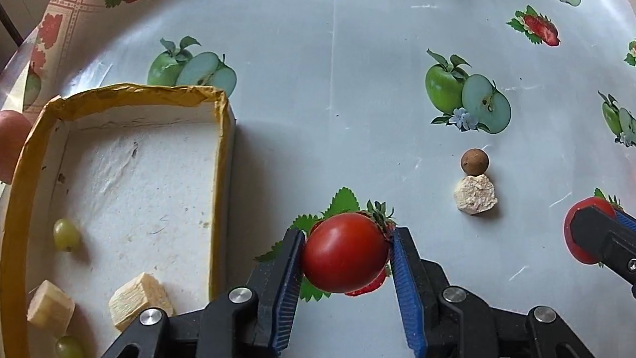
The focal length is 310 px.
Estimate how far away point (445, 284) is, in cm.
8.7
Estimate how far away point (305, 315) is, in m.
0.18
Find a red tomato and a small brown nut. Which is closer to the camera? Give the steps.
Red tomato: at (346, 249), depth ~ 10.5 cm
Small brown nut: at (474, 160), depth ~ 22.1 cm
Compare the depths: 10.5 < 22.1
Closer: red tomato
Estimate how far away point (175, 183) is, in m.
0.20
